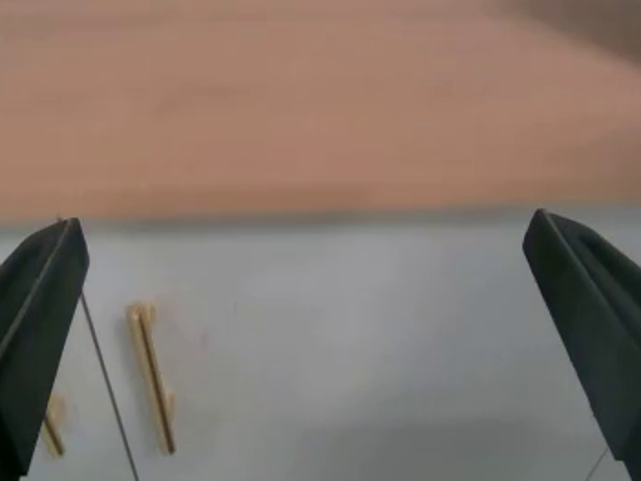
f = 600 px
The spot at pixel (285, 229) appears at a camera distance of 31.5 centimeters.
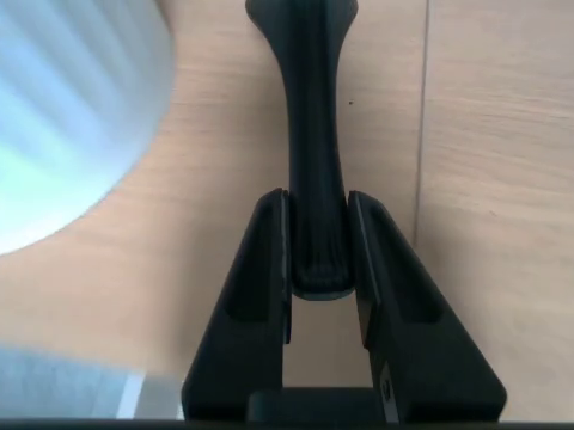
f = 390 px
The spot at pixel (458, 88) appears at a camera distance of 21.3 centimeters.
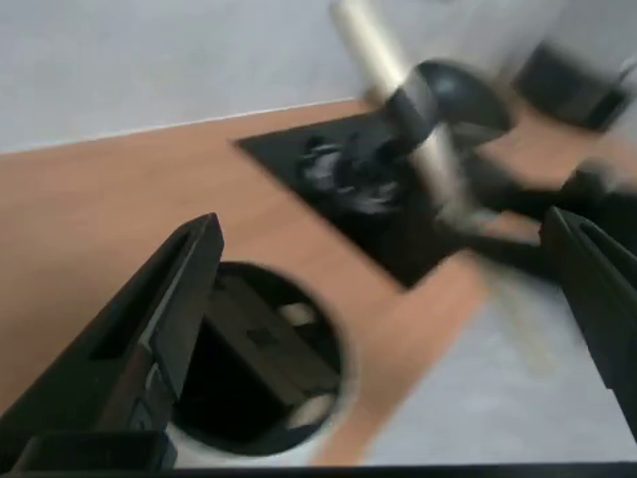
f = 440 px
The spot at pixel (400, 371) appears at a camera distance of 54.7 centimeters.
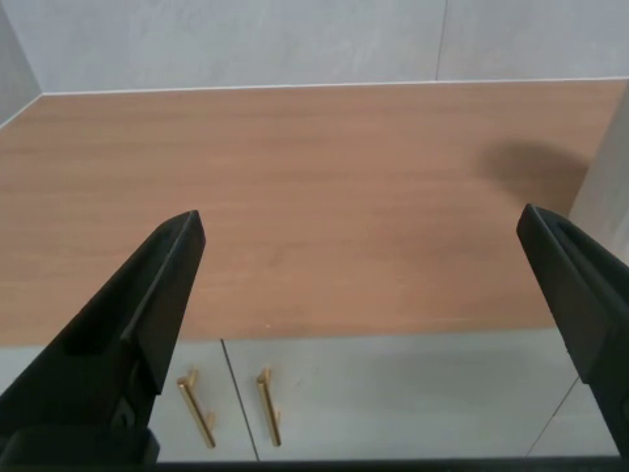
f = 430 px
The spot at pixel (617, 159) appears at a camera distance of 37.7 centimeters.
